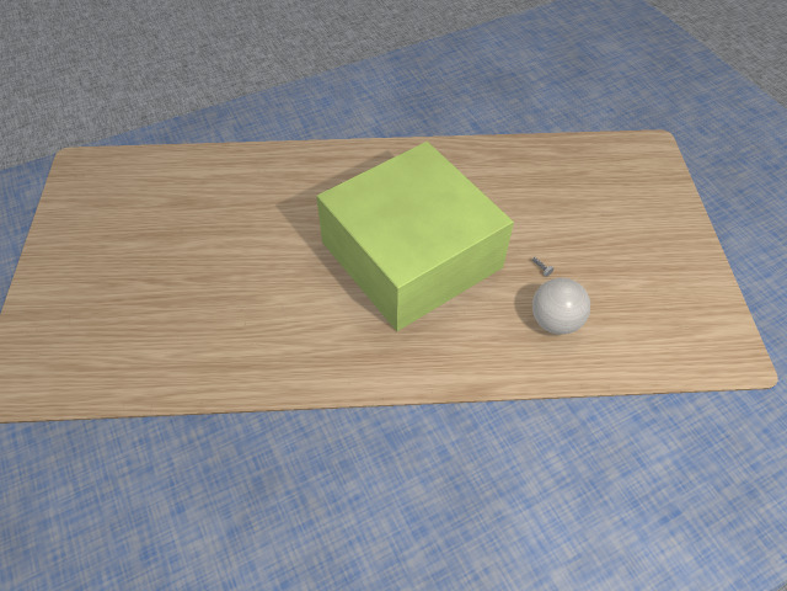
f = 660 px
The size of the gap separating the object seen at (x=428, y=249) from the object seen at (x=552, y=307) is 4 centimeters.
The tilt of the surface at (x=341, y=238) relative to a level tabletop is 90°.
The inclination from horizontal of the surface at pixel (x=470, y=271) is 90°.
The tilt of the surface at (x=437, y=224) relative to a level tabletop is 0°.
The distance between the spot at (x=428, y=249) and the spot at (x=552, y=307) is 10 centimeters.
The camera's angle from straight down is 35°.
